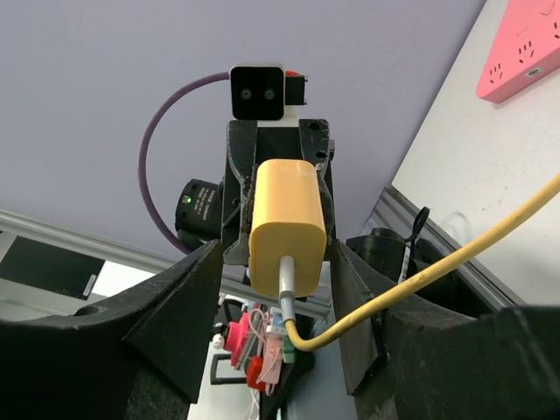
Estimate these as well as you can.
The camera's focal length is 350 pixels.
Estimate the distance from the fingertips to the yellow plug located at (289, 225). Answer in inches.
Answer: 1
